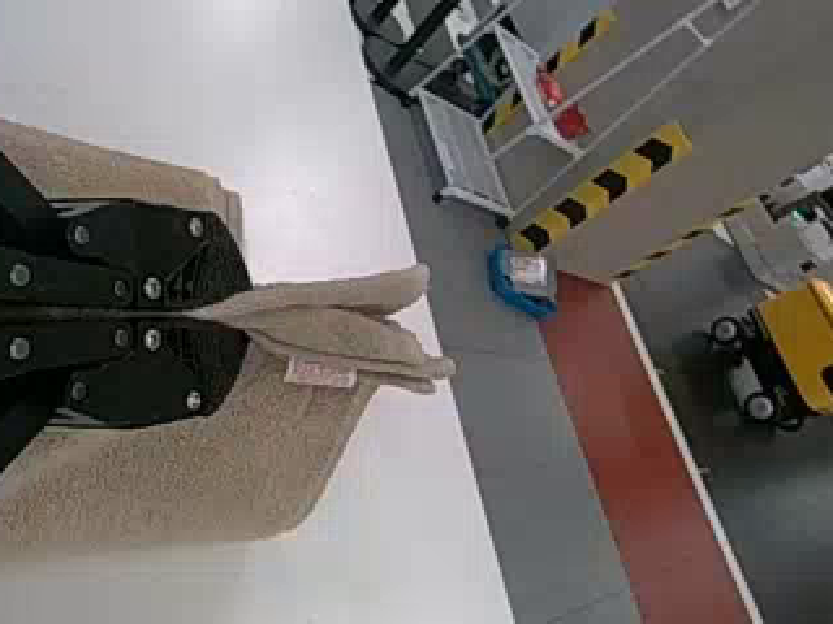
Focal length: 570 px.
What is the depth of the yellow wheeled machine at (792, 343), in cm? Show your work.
Physical span ≈ 74.9 cm
Endpoints: (773, 299), (822, 414)
Span in pixels = sqrt((822 - 773)^2 + (414 - 299)^2) = 125 px
Distance = focal length * physical span / span in pixels = 570 * 74.9 / 125 = 341.5 cm
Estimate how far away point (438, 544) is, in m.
0.388
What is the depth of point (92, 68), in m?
0.378
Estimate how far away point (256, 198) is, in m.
0.424
